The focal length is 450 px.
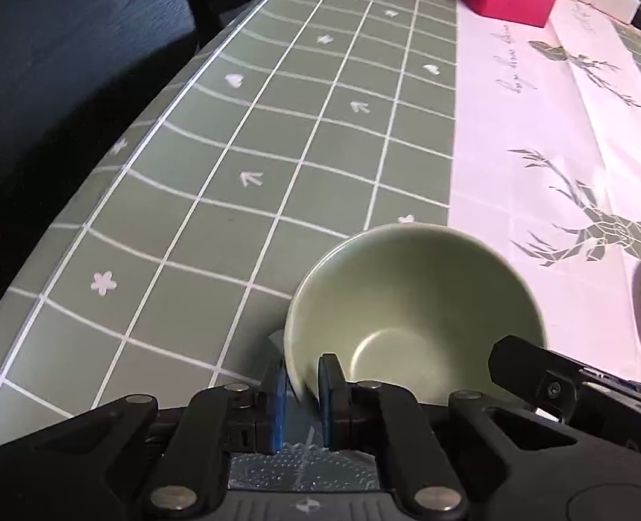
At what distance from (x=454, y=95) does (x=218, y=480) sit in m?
0.362

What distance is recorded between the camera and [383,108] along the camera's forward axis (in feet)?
1.073

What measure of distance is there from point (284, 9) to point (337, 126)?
0.189 meters

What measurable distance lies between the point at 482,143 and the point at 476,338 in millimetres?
196

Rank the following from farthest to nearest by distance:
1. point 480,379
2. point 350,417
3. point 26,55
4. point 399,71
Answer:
point 399,71 > point 26,55 > point 480,379 > point 350,417

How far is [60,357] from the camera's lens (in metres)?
0.192

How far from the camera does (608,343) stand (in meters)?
0.238

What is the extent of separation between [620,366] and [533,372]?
0.527ft

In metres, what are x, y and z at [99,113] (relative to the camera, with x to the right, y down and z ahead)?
(-0.161, -0.108, 0.289)

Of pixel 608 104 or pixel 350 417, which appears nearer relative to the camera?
pixel 350 417

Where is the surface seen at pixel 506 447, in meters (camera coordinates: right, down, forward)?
(0.033, 0.033, 0.070)

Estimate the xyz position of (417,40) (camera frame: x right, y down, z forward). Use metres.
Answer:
(0.098, -0.218, 0.403)

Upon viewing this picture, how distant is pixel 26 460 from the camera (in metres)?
0.059

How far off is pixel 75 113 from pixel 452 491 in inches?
12.32

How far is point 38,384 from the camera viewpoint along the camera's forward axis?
182 mm

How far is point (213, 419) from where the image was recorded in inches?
3.38

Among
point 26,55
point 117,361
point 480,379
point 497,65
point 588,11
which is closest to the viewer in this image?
point 480,379

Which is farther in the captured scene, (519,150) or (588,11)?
(588,11)

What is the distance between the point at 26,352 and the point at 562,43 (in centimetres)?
63.3

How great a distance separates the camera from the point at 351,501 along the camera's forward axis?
0.201 ft

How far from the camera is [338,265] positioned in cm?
17.4

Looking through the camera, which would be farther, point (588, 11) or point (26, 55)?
point (588, 11)

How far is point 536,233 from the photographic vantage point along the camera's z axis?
0.279 meters
